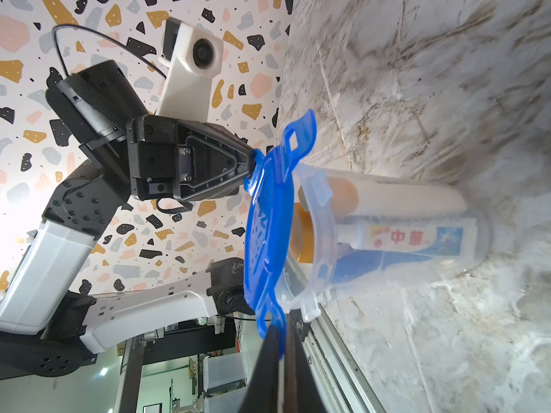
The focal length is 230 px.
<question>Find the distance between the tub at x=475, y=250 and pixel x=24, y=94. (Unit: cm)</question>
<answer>approximately 79.0 centimeters</answer>
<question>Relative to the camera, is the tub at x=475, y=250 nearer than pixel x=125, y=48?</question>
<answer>yes</answer>
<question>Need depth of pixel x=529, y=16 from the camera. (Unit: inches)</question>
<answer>approximately 5.4 inches</answer>
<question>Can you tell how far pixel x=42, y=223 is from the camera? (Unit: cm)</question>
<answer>approximately 26.1 centimeters</answer>
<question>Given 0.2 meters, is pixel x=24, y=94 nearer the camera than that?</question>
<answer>no</answer>
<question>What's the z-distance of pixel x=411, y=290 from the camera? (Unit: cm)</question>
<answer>approximately 21.0 centimeters</answer>
